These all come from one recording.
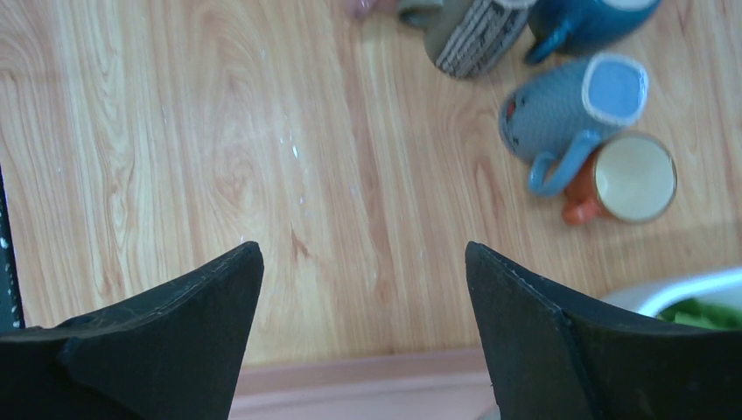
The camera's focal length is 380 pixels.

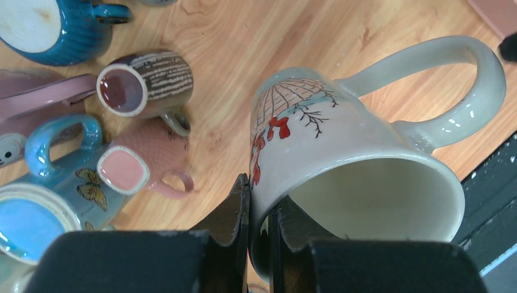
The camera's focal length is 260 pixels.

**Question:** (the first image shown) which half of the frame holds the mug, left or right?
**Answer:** right

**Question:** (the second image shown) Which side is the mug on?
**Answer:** left

